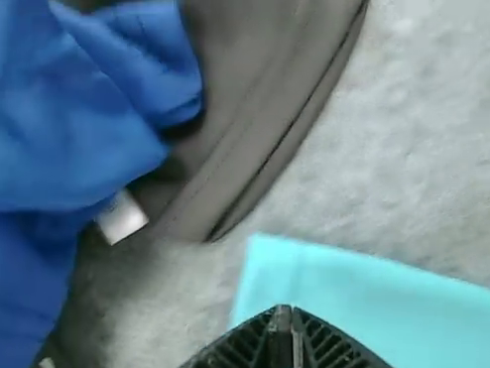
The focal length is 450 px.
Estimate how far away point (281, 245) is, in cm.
16.3
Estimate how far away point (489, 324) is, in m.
0.17
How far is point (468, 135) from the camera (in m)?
0.16
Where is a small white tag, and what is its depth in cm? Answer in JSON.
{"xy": [124, 217], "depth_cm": 15.1}
